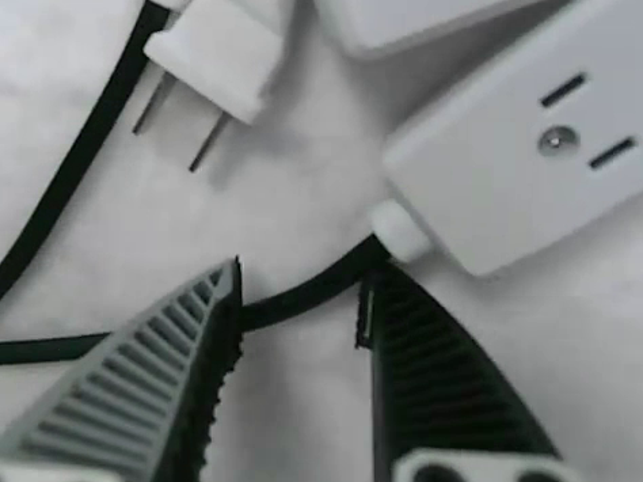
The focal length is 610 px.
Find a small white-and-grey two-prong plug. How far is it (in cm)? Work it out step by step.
Pixel: (224, 49)
Opposite edges: (192, 3), (271, 83)
Apparent size = √((271 − 192)² + (83 − 3)²) = 112 px
Actual size ≈ 1.9 cm
Depth = focal length × actual size / apparent size = 610 × 1.9 / 112 = 10.3 cm
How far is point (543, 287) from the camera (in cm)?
11.9
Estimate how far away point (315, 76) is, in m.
0.12
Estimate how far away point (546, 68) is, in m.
0.09
